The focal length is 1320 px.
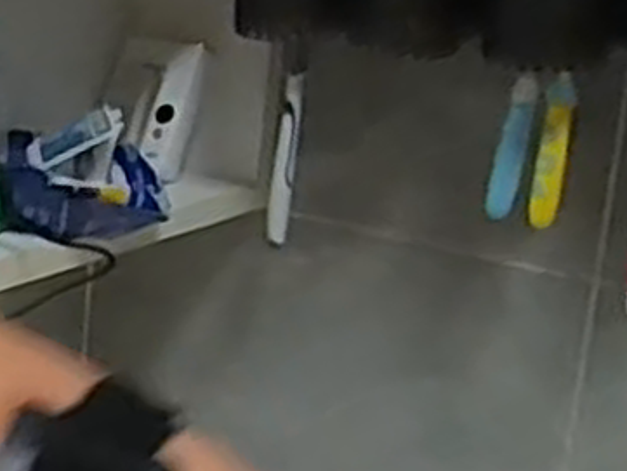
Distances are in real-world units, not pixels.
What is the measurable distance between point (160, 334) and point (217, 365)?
0.051 meters

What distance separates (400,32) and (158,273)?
0.291 meters

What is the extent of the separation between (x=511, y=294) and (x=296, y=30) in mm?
217

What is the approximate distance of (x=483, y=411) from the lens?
0.893m

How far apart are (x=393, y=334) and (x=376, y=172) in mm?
110

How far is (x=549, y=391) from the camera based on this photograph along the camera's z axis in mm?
868

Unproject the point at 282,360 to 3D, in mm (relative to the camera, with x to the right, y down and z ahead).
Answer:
(-23, 88, 943)

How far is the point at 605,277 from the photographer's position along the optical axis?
831 millimetres

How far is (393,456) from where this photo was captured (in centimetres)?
91.9

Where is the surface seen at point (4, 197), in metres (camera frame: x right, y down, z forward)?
(-0.170, -0.021, 0.713)

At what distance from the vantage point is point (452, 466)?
2.967ft

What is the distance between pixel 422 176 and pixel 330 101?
7.7 cm

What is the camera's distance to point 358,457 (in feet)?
3.040

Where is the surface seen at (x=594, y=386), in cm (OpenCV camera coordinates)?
(16.8, 9.2, 85.5)

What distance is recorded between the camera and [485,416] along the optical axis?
892 millimetres

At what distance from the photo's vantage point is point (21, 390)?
10.48 inches

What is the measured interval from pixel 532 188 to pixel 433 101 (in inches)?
4.42

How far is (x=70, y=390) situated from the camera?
272mm
